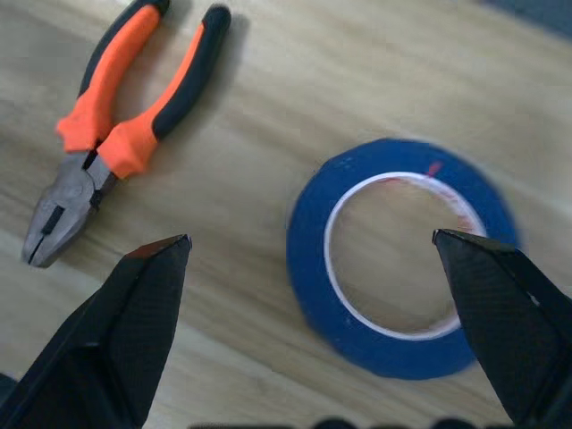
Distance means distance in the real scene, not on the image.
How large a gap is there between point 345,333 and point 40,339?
0.134 meters

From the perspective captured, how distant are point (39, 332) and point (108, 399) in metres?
0.118

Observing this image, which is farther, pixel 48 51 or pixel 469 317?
pixel 48 51

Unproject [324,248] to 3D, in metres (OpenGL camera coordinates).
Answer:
(0.019, -0.015, -0.160)

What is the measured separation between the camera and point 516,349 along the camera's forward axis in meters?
0.069

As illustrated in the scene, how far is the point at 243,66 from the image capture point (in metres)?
0.185

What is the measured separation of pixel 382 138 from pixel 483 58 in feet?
0.261

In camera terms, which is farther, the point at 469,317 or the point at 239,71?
the point at 239,71

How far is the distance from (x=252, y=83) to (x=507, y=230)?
145 mm

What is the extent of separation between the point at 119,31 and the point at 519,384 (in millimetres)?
198

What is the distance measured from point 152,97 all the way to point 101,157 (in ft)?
0.145

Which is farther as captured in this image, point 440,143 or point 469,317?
point 440,143

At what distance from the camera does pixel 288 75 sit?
0.185m

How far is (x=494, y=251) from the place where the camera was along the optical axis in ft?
0.257

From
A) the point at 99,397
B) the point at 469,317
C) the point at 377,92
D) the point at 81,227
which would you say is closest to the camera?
the point at 99,397

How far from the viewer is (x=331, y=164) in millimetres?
168

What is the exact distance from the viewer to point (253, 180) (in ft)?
0.566

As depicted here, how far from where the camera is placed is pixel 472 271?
8.5 centimetres

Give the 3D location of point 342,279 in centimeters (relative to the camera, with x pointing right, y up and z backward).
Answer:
(2.8, -3.0, -16.4)

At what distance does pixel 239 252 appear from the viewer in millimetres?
165

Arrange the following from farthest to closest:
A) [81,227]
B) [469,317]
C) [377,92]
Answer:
[377,92] > [81,227] > [469,317]

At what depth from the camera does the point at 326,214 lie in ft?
0.534

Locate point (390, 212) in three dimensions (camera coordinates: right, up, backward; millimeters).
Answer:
(53, 1, -173)
